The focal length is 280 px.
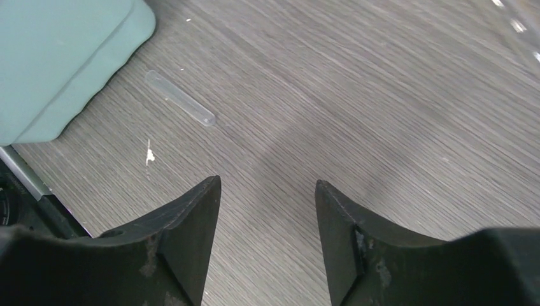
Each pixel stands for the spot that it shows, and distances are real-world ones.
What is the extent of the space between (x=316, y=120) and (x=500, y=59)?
0.13 m

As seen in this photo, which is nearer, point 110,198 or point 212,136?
point 212,136

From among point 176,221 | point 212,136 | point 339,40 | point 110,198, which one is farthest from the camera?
point 110,198

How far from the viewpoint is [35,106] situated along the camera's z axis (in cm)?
21.6

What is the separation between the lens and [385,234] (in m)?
0.07

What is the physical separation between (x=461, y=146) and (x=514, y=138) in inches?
1.30

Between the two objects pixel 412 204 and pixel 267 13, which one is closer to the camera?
pixel 412 204

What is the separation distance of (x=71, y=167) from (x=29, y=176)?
0.171 feet

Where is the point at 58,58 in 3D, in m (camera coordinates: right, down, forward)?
(-0.154, -0.069, 0.197)

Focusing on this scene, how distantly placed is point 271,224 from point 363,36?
16.4 centimetres

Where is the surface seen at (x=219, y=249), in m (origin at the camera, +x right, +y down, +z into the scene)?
(-0.044, 0.080, 0.230)

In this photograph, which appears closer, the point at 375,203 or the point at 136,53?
the point at 375,203

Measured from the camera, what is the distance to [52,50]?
0.618ft

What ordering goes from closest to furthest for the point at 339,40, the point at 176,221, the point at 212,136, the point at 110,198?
the point at 176,221, the point at 339,40, the point at 212,136, the point at 110,198

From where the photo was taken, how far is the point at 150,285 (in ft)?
0.22

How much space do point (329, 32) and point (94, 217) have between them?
269 mm

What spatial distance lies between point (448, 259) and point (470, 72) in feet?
0.67

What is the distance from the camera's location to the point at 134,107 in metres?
0.26

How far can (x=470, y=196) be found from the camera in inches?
7.51

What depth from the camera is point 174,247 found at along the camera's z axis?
0.264 feet

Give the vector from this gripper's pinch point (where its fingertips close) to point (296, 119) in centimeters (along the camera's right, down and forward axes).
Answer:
(2.3, -4.4, 7.1)

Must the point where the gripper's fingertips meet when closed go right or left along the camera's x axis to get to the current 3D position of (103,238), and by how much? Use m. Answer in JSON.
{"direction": "left", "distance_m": 0.039}

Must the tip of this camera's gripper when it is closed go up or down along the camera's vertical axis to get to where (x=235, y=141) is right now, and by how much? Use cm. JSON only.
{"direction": "up", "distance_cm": 2.7}

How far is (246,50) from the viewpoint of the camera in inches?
9.18

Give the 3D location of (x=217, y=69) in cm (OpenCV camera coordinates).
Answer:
(-4.7, -7.3, 23.8)

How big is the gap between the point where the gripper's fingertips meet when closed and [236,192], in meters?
0.09

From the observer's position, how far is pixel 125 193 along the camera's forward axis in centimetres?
25.3
